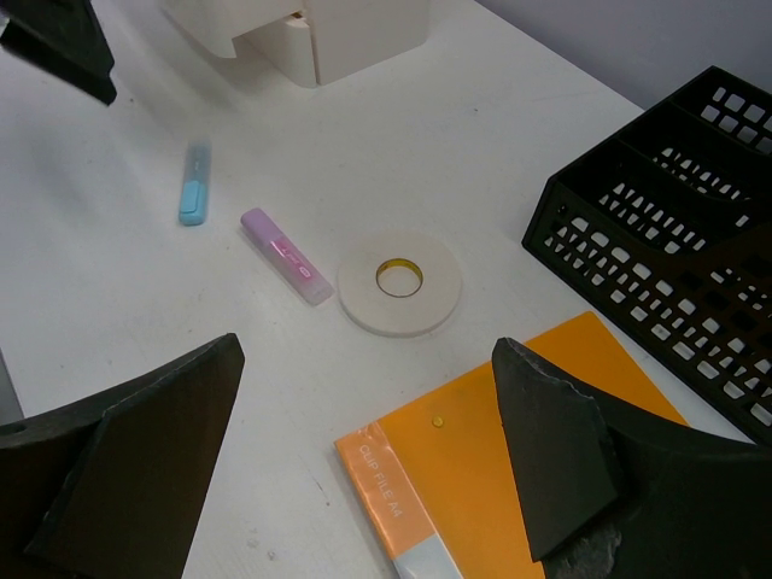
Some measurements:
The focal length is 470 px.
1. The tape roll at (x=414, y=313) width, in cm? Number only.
10.9
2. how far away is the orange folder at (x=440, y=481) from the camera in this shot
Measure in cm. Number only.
32.6
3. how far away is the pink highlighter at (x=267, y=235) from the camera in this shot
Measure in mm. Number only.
432
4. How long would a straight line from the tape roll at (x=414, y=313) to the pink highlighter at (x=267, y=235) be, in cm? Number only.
15.2
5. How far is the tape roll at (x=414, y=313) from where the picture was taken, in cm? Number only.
40.4
